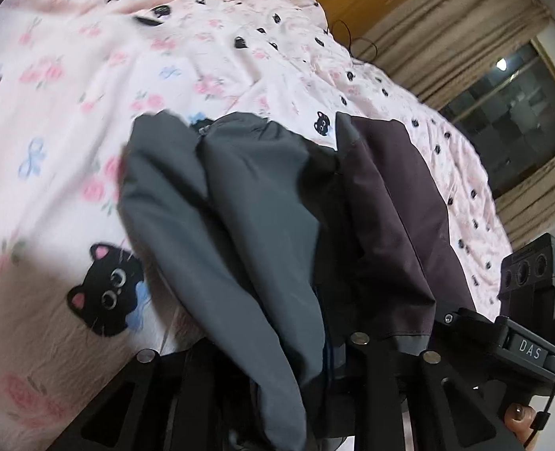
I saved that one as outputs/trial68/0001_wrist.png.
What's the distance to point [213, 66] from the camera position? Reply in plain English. Roughly 16.8 cm.
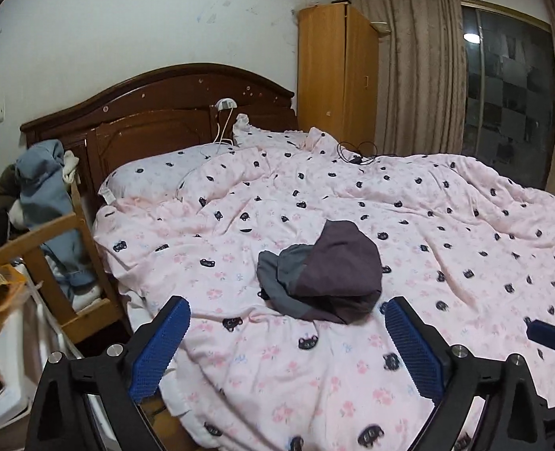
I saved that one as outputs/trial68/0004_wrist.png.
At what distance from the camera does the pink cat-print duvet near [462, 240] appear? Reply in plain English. Roughly 57.1 cm.
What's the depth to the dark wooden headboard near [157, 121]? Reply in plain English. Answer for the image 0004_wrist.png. 95.8 cm, roughly.
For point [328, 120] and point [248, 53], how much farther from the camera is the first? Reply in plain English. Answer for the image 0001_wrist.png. Looks like 4.9 cm.
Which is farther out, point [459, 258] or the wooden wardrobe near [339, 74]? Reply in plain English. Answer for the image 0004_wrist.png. The more distant is the wooden wardrobe near [339, 74].
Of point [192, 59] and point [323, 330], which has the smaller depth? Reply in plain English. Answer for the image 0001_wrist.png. Looks like point [323, 330].
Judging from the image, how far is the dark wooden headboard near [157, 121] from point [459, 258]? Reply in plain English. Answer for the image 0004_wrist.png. Close to 126.3 cm.
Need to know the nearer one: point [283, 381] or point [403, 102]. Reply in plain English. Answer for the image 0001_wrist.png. Point [283, 381] is closer.
